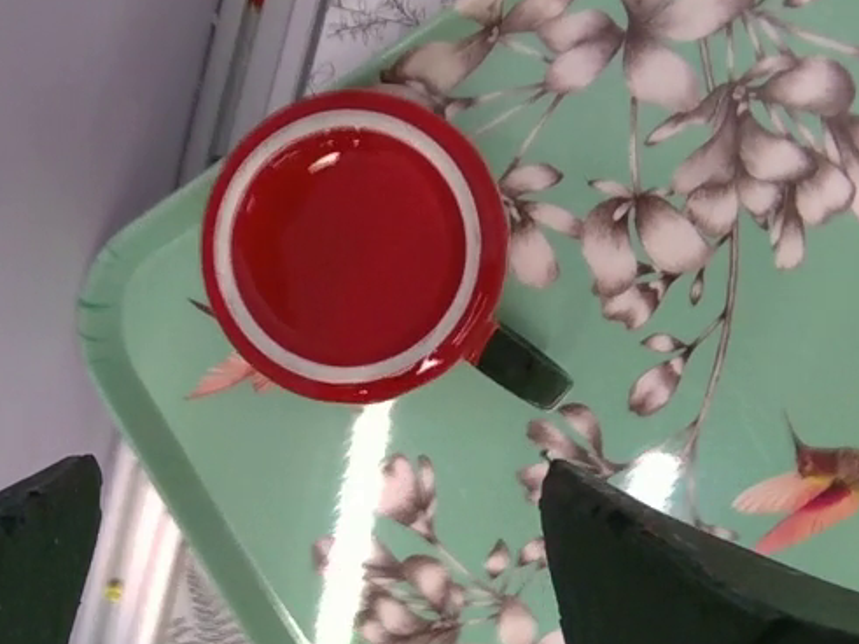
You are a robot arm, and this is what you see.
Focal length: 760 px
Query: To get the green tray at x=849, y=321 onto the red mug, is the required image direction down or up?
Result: up
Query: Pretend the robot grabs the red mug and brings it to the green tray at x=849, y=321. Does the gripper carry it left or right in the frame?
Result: right
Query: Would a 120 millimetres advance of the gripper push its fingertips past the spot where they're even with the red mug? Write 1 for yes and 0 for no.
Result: 1
